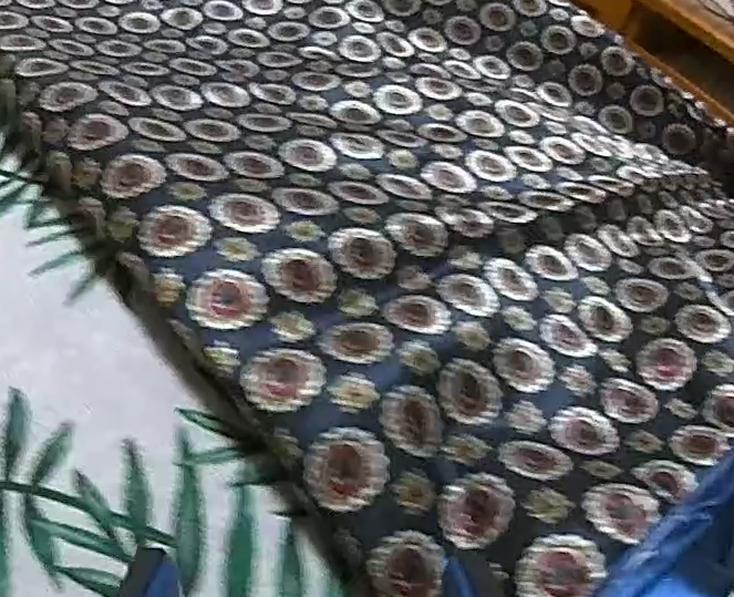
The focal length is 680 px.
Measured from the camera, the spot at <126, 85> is 20.9 centimetres away.
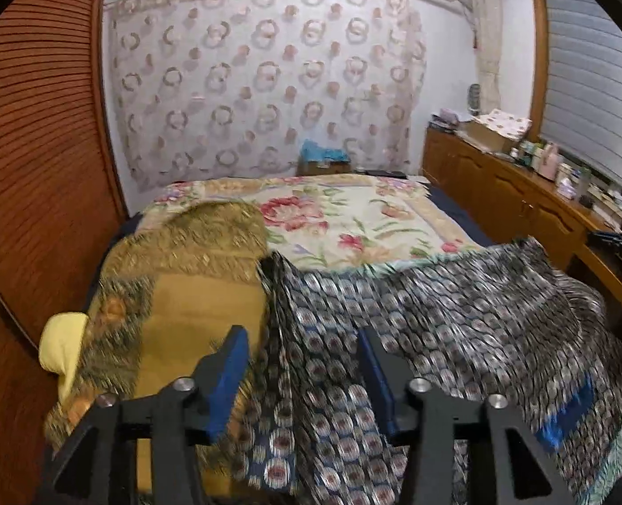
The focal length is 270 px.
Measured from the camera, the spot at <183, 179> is 191.9 centimetres away.
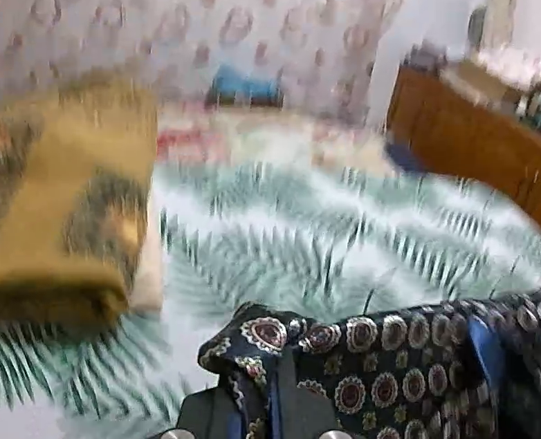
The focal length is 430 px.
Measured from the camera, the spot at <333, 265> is 38.8 centimetres away.
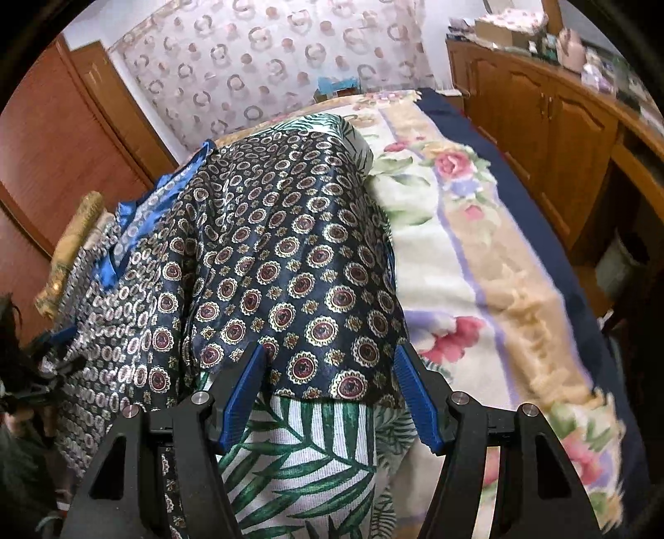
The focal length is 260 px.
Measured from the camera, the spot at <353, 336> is 11.5 centimetres away.
